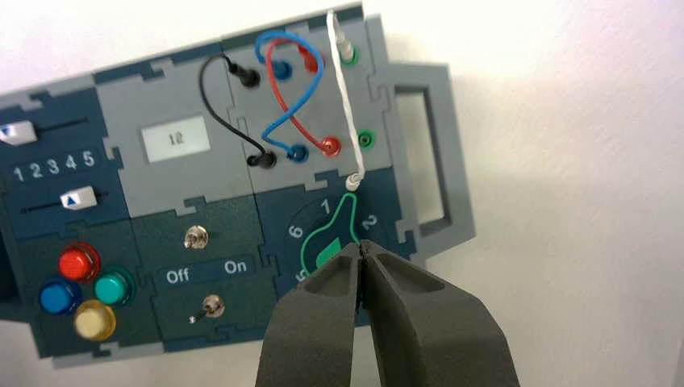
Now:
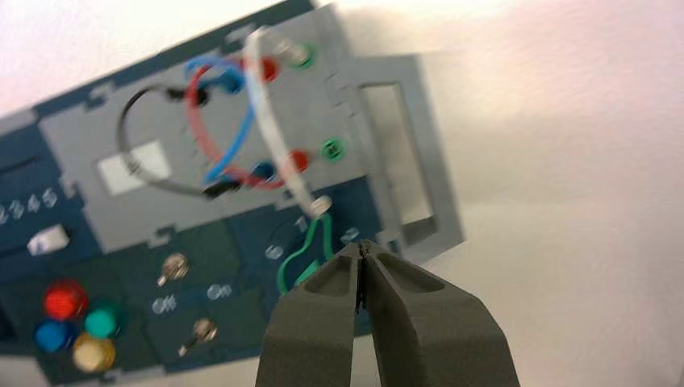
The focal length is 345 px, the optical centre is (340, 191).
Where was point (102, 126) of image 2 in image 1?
[154, 97]
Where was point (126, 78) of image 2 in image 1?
[186, 57]
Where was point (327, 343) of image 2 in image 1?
on the gripper
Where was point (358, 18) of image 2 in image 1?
[390, 41]
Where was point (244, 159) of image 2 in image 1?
[283, 138]
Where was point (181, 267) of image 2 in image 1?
[203, 238]
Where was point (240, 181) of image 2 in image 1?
[277, 158]
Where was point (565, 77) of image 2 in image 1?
[566, 112]
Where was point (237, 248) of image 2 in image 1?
[261, 224]
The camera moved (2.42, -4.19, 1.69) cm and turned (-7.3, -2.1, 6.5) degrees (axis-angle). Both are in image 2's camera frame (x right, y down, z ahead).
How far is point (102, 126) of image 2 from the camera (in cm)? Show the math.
Match in image 1: (154, 97)
Lens distortion: small
Without the rotation = (154, 97) rotated by (7.3, 2.1, -6.5) degrees = (151, 72)
Shift in y = 72 − 126 = -54 px
Pixels from centre = 72 − 191 = -119 px
Depth = (focal length × move down − pixels from centre × move ahead) ÷ shift = (345 × (-4.19) − (-119) × 1.69) ÷ (-54) = (-1445.55 − (-201.11)) ÷ (-54) = -1244.44 ÷ (-54) = 23.0 cm
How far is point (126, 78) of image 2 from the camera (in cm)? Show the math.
Match in image 1: (186, 57)
Lens distortion: small
Without the rotation = (186, 57) rotated by (7.3, 2.1, -6.5) degrees = (176, 25)
Shift in y = 25 − 78 = -53 px
Pixels from centre = 25 − 191 = -166 px
Depth = (focal length × move down − pixels from centre × move ahead) ÷ shift = (345 × (-4.19) − (-166) × 1.69) ÷ (-53) = (-1445.55 − (-280.54)) ÷ (-53) = -1165.01 ÷ (-53) = 22.0 cm
